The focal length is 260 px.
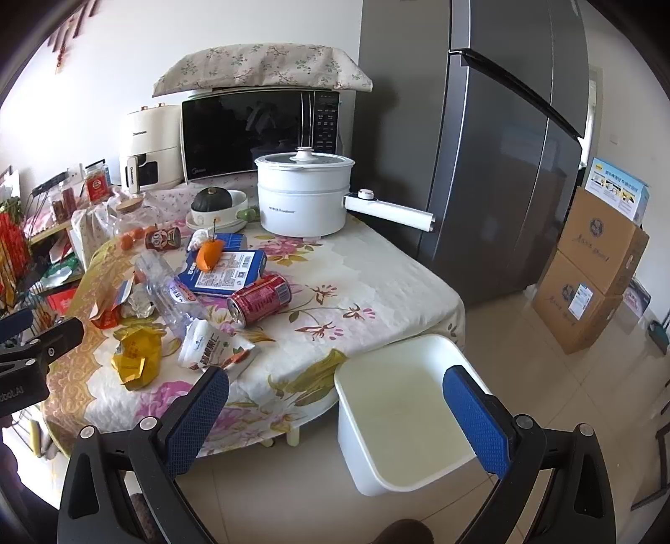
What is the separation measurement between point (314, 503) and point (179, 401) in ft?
1.629

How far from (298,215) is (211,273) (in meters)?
0.229

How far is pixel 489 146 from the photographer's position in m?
0.479

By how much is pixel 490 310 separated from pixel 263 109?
41.69 inches

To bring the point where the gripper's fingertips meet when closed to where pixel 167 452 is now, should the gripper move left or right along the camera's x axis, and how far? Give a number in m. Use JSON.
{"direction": "left", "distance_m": 0.054}

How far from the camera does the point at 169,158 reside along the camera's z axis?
598 millimetres

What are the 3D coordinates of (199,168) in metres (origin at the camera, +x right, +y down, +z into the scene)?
(-0.381, -0.351, 0.582)

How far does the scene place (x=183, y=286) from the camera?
1.080ft

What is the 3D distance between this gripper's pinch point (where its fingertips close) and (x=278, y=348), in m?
0.216

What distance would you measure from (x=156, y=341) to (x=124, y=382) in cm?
8.4

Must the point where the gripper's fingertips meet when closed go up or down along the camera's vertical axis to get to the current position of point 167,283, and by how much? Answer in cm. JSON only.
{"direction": "up", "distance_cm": 5.4}

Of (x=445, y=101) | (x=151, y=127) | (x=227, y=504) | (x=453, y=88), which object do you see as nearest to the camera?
(x=227, y=504)

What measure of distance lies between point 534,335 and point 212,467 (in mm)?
1152

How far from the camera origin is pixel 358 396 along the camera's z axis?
461mm

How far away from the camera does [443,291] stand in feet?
1.492

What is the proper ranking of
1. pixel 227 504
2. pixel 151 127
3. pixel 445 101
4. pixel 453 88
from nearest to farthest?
pixel 227 504 → pixel 453 88 → pixel 445 101 → pixel 151 127

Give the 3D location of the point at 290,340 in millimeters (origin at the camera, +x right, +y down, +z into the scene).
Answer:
(-63, 62, 342)

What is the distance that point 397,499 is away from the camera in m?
0.403

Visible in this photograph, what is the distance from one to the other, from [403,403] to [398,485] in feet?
0.879

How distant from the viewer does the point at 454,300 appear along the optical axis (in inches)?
17.14

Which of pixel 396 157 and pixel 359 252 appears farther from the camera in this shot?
pixel 396 157

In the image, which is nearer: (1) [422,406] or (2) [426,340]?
(2) [426,340]

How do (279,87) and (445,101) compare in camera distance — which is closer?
(445,101)

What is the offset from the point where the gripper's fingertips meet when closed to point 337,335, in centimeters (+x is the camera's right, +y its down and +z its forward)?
(0.0, 2.1, 22.5)

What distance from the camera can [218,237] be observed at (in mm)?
473

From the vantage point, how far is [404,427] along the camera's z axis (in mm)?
463

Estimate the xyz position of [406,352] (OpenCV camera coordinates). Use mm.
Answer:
(120, 99, 425)
